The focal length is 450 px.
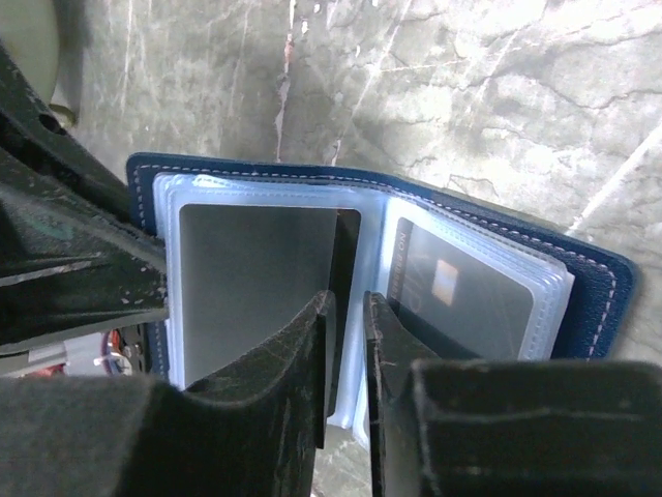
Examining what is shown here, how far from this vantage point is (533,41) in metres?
0.102

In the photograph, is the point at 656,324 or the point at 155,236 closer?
the point at 656,324

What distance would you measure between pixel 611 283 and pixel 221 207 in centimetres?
10.1

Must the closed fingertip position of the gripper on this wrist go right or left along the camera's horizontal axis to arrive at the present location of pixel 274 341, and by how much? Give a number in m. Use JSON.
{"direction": "left", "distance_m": 0.019}

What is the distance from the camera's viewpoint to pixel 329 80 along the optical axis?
159 millimetres

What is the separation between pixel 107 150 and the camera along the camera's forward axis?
377 millimetres

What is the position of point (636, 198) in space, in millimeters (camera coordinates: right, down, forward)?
(66, -11, 91)

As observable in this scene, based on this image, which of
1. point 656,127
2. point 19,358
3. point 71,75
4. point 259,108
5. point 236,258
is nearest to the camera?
point 656,127

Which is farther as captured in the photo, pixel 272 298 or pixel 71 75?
pixel 71 75

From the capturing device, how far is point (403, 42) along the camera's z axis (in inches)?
5.17

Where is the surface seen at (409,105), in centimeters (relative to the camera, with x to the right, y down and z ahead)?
(2.4, -4.3, 13.4)

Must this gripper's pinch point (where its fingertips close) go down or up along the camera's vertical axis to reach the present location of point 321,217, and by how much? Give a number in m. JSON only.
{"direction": "up", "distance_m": 0.027}

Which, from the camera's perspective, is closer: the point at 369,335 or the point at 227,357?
the point at 369,335

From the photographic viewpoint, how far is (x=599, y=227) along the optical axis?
98 mm

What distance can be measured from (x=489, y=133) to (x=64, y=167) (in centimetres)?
13.3

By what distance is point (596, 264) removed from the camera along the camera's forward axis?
0.097m

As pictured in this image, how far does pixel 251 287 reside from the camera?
0.141 meters

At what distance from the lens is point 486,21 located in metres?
0.110

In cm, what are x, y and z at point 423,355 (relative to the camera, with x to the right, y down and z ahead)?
(1.9, 2.1, 8.8)

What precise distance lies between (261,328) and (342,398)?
4.2 centimetres

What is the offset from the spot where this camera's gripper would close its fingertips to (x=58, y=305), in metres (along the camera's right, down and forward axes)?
(-0.097, 0.001, 0.008)

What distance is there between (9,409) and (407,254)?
4.31 inches

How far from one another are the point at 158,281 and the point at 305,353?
79 millimetres

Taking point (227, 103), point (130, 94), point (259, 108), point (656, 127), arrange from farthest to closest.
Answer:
point (130, 94) → point (227, 103) → point (259, 108) → point (656, 127)

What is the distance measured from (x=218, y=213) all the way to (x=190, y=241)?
0.012 meters

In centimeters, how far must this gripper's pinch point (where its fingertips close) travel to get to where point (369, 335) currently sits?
4.5

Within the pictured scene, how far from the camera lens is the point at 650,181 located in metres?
0.088
